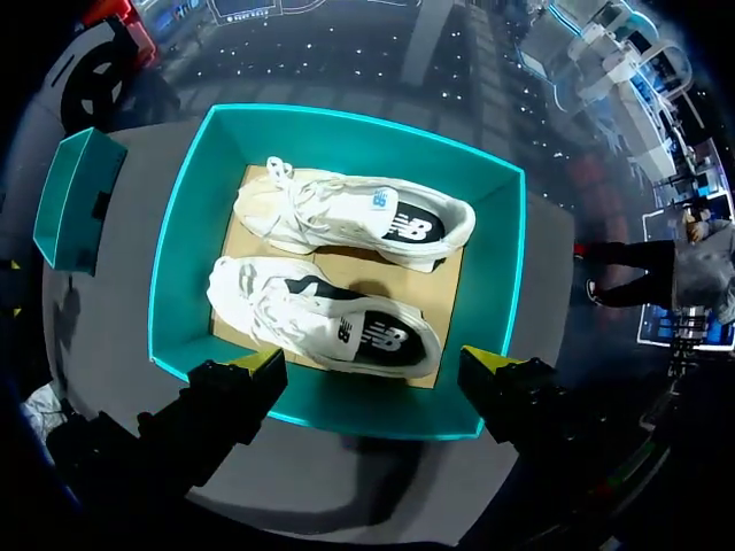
the teal shoebox located at 190,264 observed depth (inches) ... 9.3
the surface at 482,248 observed depth (inches) ... 11.4
the surface at 471,196 observed depth (inches) ... 12.2
the surface at 280,459 observed depth (inches) ... 11.7
the surface at 433,203 observed depth (inches) ... 10.7
the surface at 540,340 observed depth (inches) ... 14.3
the surface at 366,470 depth value (inches) ... 12.2
the surface at 356,434 camera range (inches) ... 7.3
